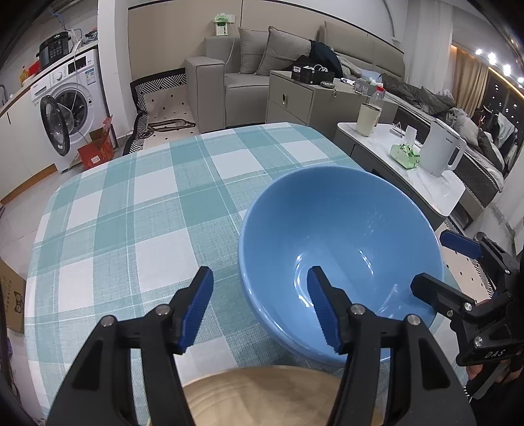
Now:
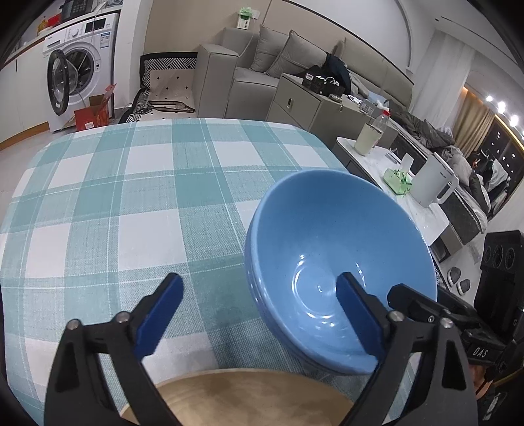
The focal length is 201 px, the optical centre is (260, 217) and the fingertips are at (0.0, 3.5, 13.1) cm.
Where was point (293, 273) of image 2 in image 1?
[297, 271]
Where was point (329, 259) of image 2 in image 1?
[332, 252]
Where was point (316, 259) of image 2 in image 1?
[318, 253]
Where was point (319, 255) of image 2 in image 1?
[321, 249]
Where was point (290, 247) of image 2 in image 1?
[288, 247]
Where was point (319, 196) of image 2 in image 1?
[308, 193]
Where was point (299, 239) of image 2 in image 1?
[297, 237]
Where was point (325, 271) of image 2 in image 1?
[329, 264]
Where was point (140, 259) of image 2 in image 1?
[158, 280]
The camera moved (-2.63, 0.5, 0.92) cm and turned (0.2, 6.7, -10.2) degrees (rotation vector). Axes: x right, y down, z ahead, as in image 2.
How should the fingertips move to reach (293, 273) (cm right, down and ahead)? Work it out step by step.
Same point in image 1: (297, 271)
Lens distortion: small
Corrected for the turn = (297, 271) rotated by (-0.2, -6.7, 10.2) degrees = (263, 275)
Disparity in x = 263 − 293 = -30 px
Pixels from centre = 263 − 260 = 3 px
Depth = (focal length × move right − pixels from centre × move ahead) / disparity = (201 × (-2.63) − 3 × 0.92) / (-30) = (-528.63 − 2.76) / (-30) = -531.39 / (-30) = 17.7 cm
Right of the camera ≈ 3.0 cm
Down from the camera ≈ 5.1 cm
Offset = (right, down, depth) − fingertips = (3.0, 5.1, 17.7) − (0.0, 3.5, 13.1) = (3.0, 1.6, 4.6) cm
Between the fingers? no
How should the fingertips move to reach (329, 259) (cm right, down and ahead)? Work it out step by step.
Same point in image 1: (332, 252)
Lens distortion: small
Corrected for the turn = (332, 252) rotated by (-0.2, -6.7, 10.2) degrees = (300, 261)
Disparity in x = 300 − 329 = -29 px
Pixels from centre = 300 − 260 = 40 px
Depth = (focal length × move right − pixels from centre × move ahead) / disparity = (201 × (-2.63) − 40 × 0.92) / (-29) = (-528.63 − 36.8) / (-29) = -565.43 / (-29) = 19.5 cm
Right of the camera ≈ 7.1 cm
Down from the camera ≈ 4.3 cm
Offset = (right, down, depth) − fingertips = (7.1, 4.3, 19.5) − (0.0, 3.5, 13.1) = (7.1, 0.8, 6.4) cm
Between the fingers? no
